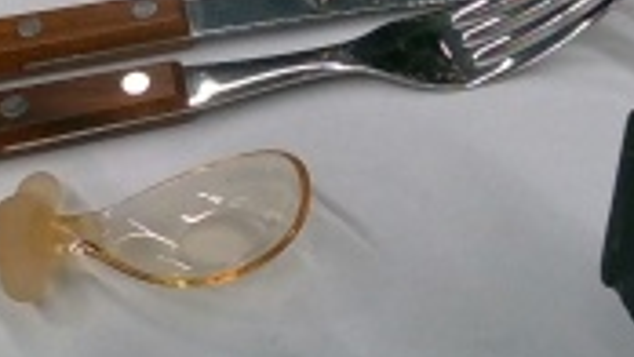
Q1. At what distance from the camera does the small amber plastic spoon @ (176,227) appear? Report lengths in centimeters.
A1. The camera is 15.5 cm from the small amber plastic spoon @ (176,227).

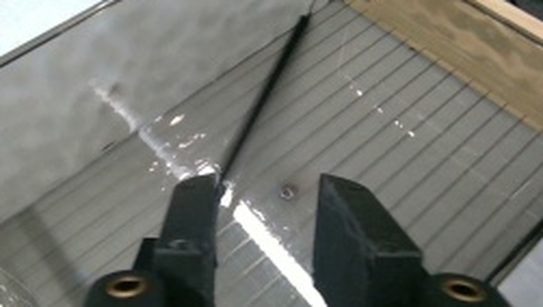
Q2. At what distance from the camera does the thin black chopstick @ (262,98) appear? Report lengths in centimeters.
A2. The camera is 24.2 cm from the thin black chopstick @ (262,98).

